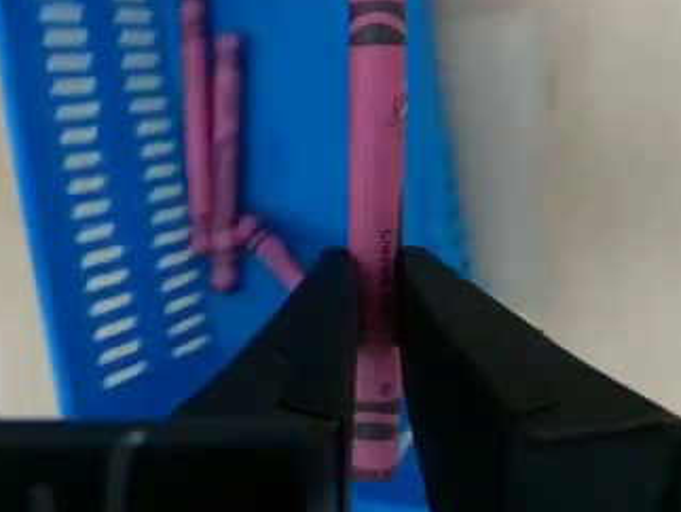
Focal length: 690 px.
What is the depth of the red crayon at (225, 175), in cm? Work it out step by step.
Actual size ≈ 7.9 cm
Endpoints: (224, 290), (227, 34)
Size in pixels = sqrt((227 - 224)^2 + (290 - 34)^2) = 256 px
Distance = focal length * actual size / size in pixels = 690 * 7.9 / 256 = 21.3 cm
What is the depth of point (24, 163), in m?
0.181
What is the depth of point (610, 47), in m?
0.158
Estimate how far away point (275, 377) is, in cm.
6.5
